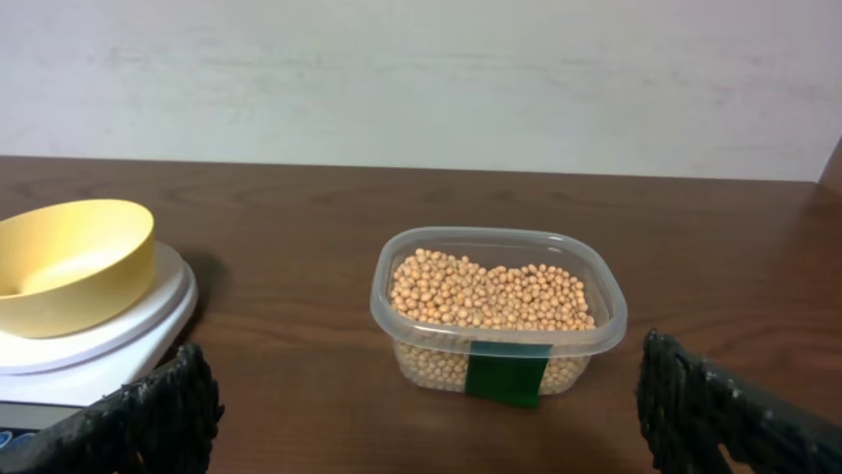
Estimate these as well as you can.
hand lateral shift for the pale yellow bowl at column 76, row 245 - left: 269mm
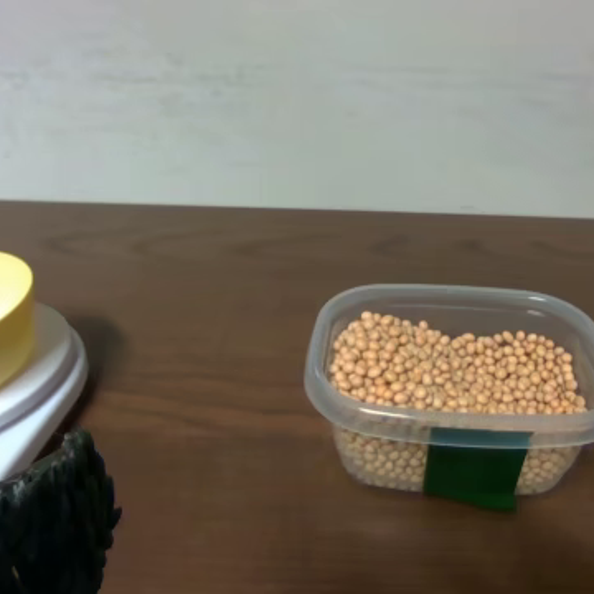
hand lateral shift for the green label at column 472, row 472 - right: 55mm
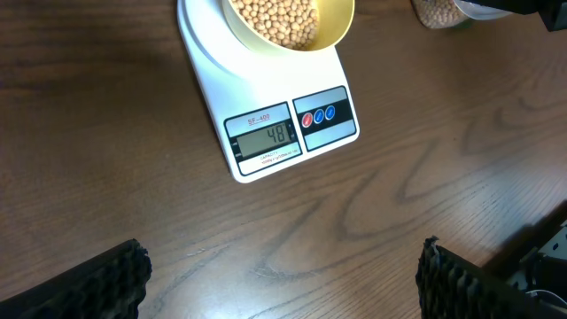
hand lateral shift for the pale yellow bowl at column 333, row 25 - right: 44mm
